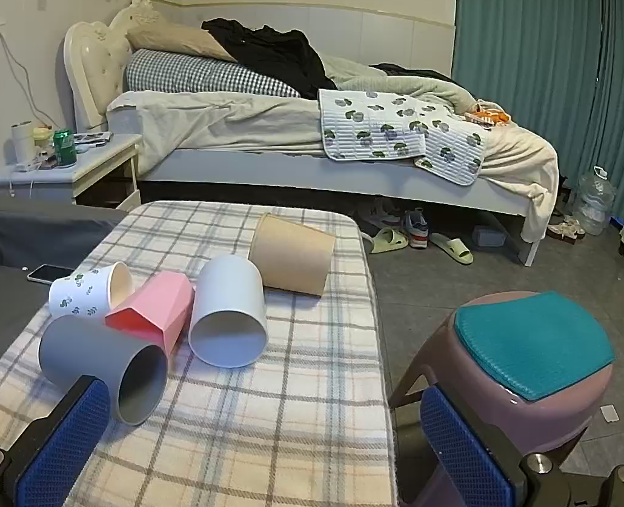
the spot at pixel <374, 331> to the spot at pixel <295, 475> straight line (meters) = 0.19
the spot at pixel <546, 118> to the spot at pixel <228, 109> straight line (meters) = 2.83
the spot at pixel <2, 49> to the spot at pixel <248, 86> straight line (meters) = 0.98
